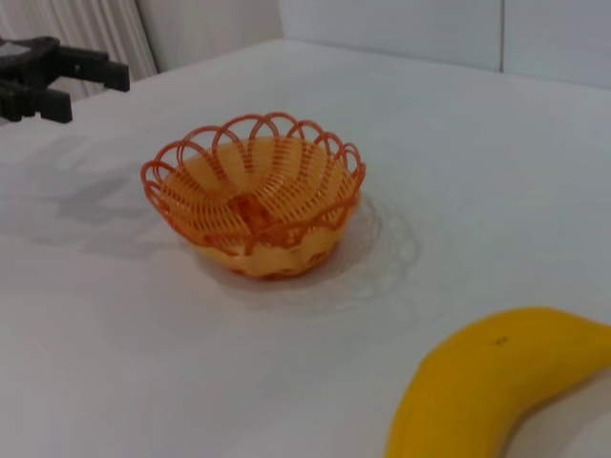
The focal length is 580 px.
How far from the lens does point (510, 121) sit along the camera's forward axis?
44.7 cm

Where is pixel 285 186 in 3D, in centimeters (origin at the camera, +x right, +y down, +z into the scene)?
(-1.7, -2.9, 38.6)

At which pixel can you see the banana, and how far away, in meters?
(487, 383), 0.202 meters

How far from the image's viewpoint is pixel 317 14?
75.0 centimetres

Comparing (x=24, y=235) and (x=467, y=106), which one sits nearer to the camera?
(x=24, y=235)

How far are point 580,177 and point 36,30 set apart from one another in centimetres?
157.8

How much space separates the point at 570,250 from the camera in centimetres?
29.4

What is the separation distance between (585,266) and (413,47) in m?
0.41

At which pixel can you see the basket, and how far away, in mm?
(268, 239), 284 mm

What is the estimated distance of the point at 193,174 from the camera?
1.320ft

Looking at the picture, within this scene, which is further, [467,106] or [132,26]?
[132,26]

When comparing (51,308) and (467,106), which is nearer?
(51,308)

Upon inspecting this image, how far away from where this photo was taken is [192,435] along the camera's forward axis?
231 millimetres

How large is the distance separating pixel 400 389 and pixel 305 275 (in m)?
0.10

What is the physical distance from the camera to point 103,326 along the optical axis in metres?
0.30

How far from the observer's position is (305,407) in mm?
233

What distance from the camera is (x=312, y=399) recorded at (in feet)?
0.78

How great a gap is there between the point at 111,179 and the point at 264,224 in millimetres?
189

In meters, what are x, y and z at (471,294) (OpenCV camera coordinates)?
(0.076, 0.031, 0.276)
